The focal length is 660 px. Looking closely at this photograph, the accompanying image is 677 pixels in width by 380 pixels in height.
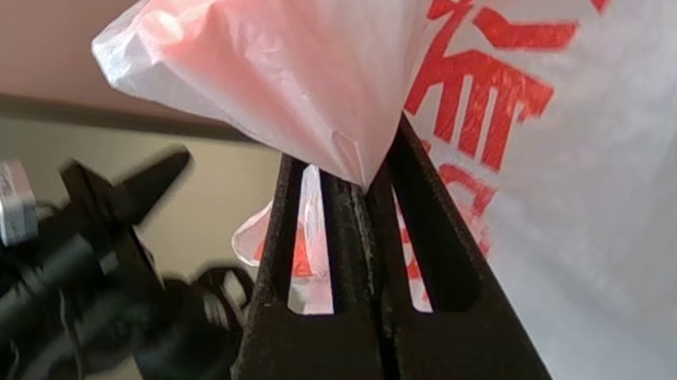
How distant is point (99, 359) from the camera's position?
478 mm

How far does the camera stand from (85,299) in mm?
456

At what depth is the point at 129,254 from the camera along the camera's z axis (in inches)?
17.51

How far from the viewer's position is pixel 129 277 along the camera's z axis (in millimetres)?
455

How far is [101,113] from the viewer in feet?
1.98

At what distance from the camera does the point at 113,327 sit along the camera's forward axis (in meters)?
0.48

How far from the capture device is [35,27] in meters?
0.53

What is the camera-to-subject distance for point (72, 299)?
0.45m
